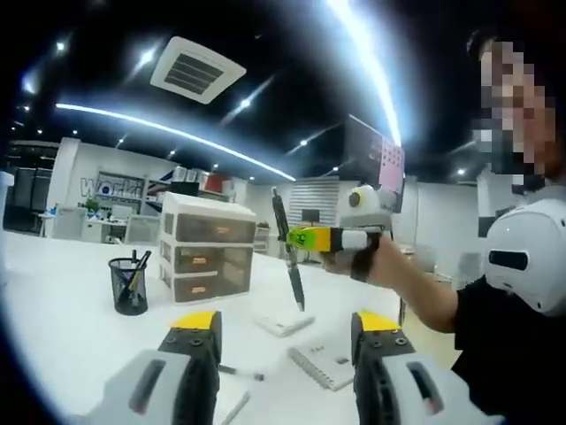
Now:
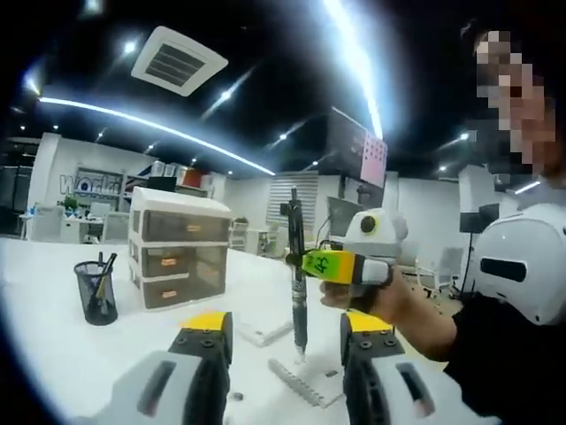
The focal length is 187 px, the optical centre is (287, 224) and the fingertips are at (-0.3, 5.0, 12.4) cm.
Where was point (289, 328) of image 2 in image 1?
[308, 322]
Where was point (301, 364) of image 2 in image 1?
[316, 352]
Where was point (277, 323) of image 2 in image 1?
[296, 317]
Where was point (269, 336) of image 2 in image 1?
[289, 328]
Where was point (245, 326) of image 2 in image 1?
[266, 319]
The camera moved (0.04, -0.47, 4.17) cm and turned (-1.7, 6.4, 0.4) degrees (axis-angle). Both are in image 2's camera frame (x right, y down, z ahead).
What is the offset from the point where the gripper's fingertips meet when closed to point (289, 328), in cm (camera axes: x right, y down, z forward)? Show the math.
Same point in image 1: (308, 322)
Lens distortion: too large to triangulate
Depth ≈ 32.1 cm
Right of the camera ≈ 0.5 cm
Down from the camera ≈ 20.0 cm
Offset = (right, down, depth) − fingertips = (0.5, 20.0, 32.1) − (-0.3, 5.0, 12.4) = (0.8, 15.0, 19.7) cm
Is that point where the fingertips would close? no
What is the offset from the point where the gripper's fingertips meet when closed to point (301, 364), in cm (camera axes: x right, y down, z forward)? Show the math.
Same point in image 1: (316, 352)
Lens distortion: too large to triangulate
Depth ≈ 21.1 cm
Right of the camera ≈ 2.0 cm
Down from the camera ≈ 19.8 cm
Offset = (right, down, depth) − fingertips = (2.0, 19.8, 21.1) − (-0.3, 5.0, 12.4) = (2.3, 14.8, 8.7) cm
Is that point where the fingertips would close? no
